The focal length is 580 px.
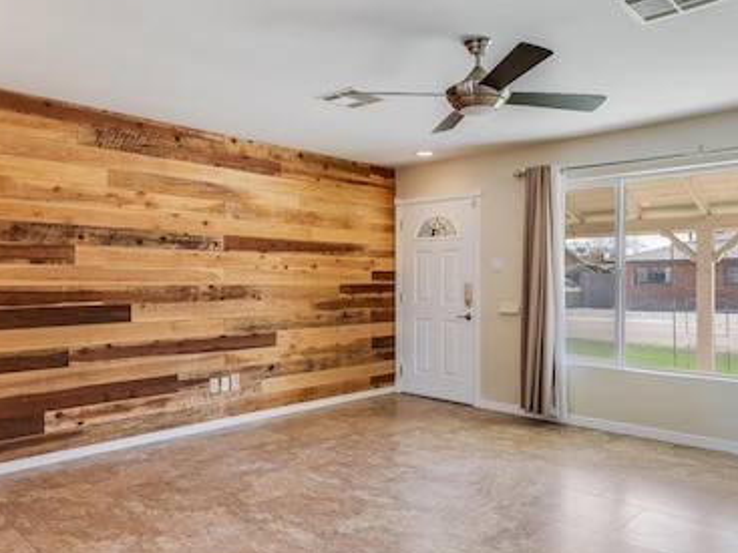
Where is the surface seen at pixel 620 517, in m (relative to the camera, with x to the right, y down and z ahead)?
(1.39, 1.35, 3.37)

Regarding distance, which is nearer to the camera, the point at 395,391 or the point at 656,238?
the point at 656,238

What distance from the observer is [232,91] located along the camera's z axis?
154 inches

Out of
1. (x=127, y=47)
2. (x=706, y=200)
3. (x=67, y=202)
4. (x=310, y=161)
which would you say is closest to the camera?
(x=127, y=47)

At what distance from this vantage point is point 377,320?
6.65 meters

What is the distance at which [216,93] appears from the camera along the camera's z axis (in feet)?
12.9

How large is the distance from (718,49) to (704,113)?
1.45 meters

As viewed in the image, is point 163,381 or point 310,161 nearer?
point 163,381

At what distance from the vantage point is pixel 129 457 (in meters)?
4.21

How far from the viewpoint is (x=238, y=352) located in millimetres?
5233

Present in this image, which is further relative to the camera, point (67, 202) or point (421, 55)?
point (67, 202)

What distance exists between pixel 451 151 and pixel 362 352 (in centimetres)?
235

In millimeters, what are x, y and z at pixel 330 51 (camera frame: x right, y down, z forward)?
(-223, -1263, 3238)

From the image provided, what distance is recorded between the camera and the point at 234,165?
519 cm

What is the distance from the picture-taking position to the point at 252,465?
4114 millimetres

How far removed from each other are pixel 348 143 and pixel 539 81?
2138mm

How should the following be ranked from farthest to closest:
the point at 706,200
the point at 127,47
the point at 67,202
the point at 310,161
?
the point at 310,161 > the point at 706,200 > the point at 67,202 > the point at 127,47

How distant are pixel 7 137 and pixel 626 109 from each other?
14.6 feet

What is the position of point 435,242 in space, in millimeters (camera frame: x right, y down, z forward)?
(712, -382, 6487)

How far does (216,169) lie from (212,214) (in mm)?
395

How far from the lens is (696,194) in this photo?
4921mm

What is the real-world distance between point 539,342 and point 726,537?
2.45 metres

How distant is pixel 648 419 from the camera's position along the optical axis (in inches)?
199
